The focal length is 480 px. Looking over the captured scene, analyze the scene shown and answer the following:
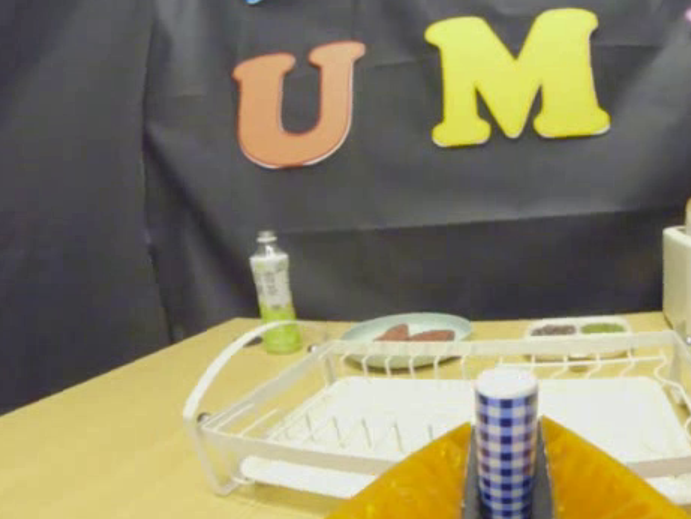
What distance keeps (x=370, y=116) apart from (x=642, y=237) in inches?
23.58

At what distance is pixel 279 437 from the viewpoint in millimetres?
439

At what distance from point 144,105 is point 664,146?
120.7 centimetres

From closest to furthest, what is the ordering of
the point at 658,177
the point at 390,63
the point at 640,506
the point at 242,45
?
the point at 640,506 < the point at 658,177 < the point at 390,63 < the point at 242,45

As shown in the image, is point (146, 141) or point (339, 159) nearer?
point (339, 159)

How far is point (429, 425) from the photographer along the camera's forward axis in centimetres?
42.9

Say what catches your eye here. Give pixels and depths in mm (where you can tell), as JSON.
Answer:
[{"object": "checked spoon handle", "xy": [505, 456], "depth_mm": 93}, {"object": "white dish rack", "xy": [375, 419], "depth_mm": 459}, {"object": "orange plate", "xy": [405, 501]}]

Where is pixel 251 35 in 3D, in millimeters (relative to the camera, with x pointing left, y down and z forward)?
(267, -585, 1022)

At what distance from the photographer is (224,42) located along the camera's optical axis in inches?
41.54

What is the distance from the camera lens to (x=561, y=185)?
81.4 cm

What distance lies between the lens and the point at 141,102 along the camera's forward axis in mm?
1098

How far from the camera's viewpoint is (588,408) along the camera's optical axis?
0.397 metres

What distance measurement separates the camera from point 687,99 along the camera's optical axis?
68.8 cm

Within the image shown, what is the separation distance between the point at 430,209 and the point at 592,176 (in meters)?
0.317

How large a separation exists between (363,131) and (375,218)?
0.203 m

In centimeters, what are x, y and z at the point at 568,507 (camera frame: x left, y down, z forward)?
(-4.2, 6.2, 8.2)

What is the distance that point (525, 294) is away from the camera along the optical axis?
86.1 cm

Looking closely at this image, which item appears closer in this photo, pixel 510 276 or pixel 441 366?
pixel 441 366
